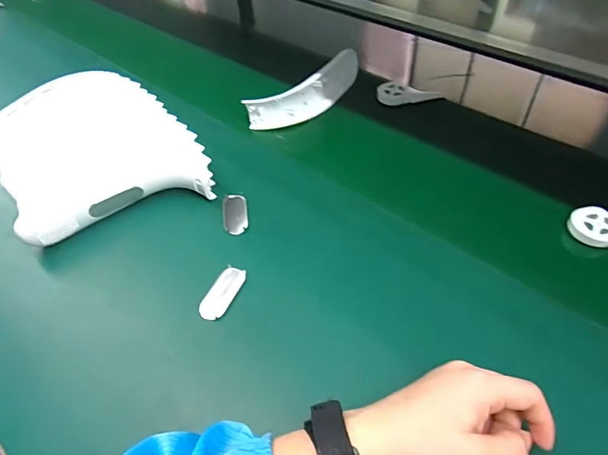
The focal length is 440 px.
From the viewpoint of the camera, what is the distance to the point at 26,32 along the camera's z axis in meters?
0.900

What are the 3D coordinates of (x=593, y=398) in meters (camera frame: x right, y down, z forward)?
(0.248, 0.147, 0.375)

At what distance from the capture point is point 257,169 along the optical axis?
51.3cm

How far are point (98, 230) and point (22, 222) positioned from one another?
7.1 cm

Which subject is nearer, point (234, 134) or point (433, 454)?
point (433, 454)

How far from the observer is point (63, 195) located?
1.553 feet

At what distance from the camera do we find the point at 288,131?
63.3cm

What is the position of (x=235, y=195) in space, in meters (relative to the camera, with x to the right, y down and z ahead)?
(-0.079, -0.037, 0.503)

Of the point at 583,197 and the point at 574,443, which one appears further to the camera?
the point at 583,197

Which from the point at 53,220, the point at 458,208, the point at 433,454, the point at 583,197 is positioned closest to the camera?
the point at 433,454

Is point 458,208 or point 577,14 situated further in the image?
point 577,14

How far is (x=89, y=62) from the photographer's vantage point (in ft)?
2.929

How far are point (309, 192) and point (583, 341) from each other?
0.298m

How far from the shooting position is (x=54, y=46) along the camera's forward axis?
2.923 feet

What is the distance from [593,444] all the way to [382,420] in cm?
22.4

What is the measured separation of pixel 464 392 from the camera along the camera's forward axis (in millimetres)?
279

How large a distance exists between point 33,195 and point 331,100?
405mm

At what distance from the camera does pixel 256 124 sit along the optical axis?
0.606 m

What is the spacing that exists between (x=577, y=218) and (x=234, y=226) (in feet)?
1.165

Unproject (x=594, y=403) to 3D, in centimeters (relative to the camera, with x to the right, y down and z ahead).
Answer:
(24.9, 15.1, 37.4)

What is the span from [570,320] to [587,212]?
0.132 metres

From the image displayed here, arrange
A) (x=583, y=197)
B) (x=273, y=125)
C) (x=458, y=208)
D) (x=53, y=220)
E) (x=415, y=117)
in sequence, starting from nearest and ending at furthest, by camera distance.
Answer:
1. (x=53, y=220)
2. (x=458, y=208)
3. (x=273, y=125)
4. (x=415, y=117)
5. (x=583, y=197)

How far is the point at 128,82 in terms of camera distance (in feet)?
2.007
